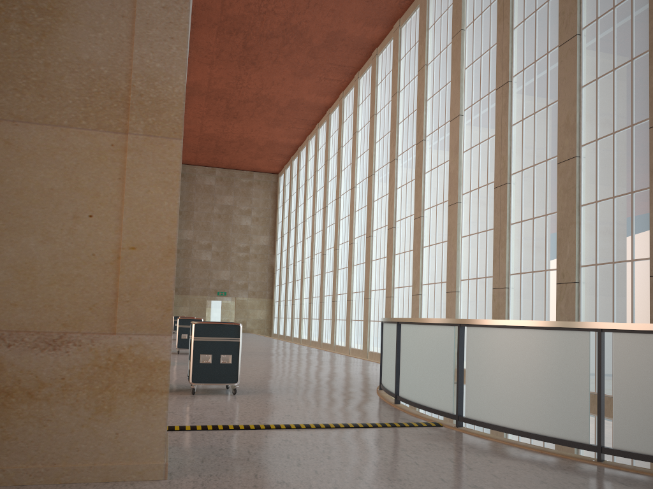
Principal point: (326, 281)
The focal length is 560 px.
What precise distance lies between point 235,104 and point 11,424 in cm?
3932

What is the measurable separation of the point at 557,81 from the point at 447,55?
810 centimetres

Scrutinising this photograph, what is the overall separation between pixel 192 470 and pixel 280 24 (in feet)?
94.4

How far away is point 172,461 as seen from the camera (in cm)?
644

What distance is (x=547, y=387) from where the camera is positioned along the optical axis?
25.3 ft

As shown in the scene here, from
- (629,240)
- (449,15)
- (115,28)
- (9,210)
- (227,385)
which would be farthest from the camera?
(449,15)

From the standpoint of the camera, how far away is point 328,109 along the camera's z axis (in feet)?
138

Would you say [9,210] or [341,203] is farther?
[341,203]

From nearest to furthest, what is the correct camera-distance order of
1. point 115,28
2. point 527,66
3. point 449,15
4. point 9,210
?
point 9,210 < point 115,28 < point 527,66 < point 449,15

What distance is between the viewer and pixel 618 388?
6993 mm

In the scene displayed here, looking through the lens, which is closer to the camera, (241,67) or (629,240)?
(629,240)

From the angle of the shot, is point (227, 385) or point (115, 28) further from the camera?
point (227, 385)

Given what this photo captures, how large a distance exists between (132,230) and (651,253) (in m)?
11.9

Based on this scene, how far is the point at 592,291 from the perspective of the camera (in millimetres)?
14969

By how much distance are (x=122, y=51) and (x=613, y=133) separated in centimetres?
1289

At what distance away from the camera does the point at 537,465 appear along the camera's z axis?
6877 millimetres

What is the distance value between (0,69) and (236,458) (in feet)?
15.9

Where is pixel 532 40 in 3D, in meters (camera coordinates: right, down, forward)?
(6.61, -7.76, 18.14)

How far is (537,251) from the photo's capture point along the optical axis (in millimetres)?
17324

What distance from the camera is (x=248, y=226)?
60395 mm

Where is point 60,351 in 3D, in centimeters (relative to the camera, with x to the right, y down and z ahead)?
(-261, 69, 554)

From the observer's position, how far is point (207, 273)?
58980 millimetres

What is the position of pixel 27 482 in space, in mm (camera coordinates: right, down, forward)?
(-2842, 1920, 5369)
